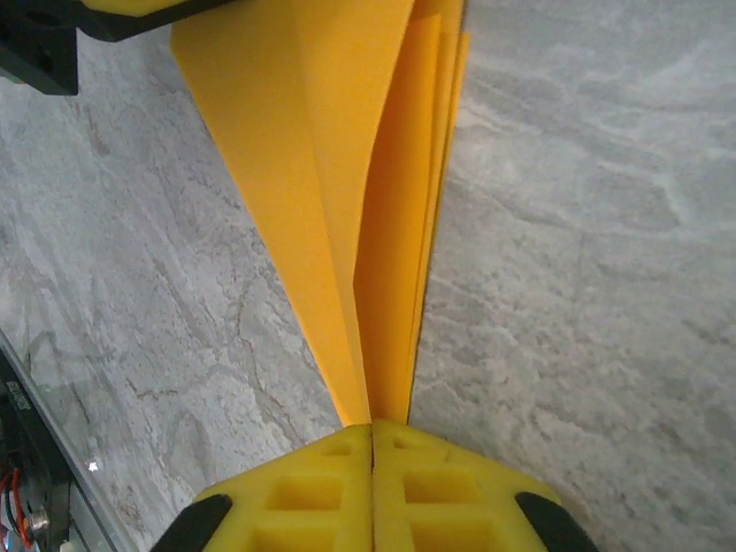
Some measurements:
[request] I need to know which of pixel [305, 465] and pixel [291, 446] is farther from the camera.
[reply] pixel [291, 446]
[request] I need to know which of the paper plane near [380, 173] and pixel [636, 307] is farther from the camera.
[reply] the paper plane near [380, 173]
[request] I need to know which of pixel [311, 167] and pixel [51, 231] is farther from the camera.
[reply] pixel [51, 231]
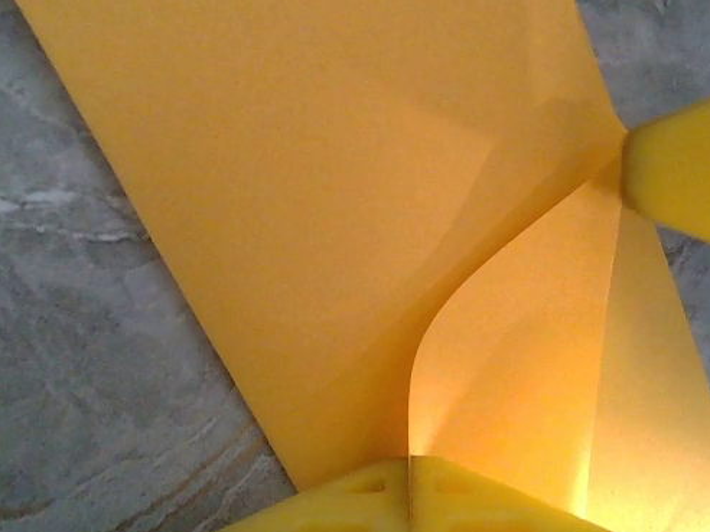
[request] I need to know which of pixel [474, 45] and pixel [97, 477] is farther from the camera.
[reply] pixel [474, 45]
[request] I need to know which of pixel [628, 214] and pixel [325, 450] is farther from the camera.
[reply] pixel [628, 214]
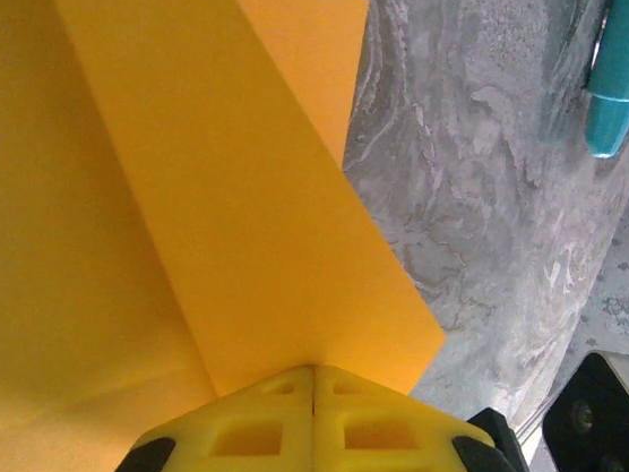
[request] I need to know which of pixel [326, 171] and pixel [427, 99] is farther from the camera.
[reply] pixel [427, 99]
[request] I need to know which of pixel [577, 305] and the paper near [220, 179] is farther from the camera.
[reply] pixel [577, 305]
